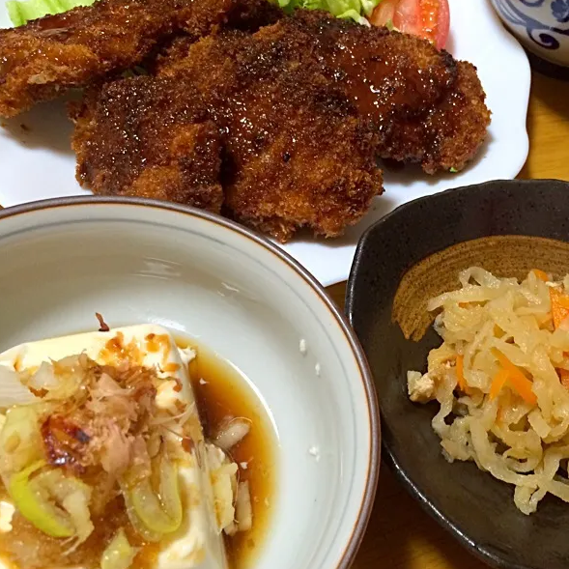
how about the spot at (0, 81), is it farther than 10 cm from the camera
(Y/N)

Y.

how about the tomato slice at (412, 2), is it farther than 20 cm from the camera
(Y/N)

Y.

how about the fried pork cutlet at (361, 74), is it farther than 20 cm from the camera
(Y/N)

Y.

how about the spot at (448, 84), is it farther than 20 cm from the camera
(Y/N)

Y.

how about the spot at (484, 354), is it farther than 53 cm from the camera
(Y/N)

N.

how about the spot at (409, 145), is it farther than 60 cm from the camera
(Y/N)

N.

